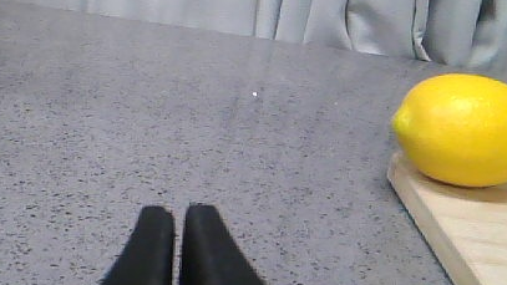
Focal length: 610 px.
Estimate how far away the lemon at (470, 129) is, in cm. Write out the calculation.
True span ≈ 6.4 cm
Endpoints: (470, 75), (470, 187)
Span in pixels = 187 - 75 = 112 px
Distance = focal length · true span / span in pixels = 610 · 6.4 / 112 = 34.9 cm
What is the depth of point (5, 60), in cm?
51.7
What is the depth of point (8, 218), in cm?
30.3
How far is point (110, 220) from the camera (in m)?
0.312
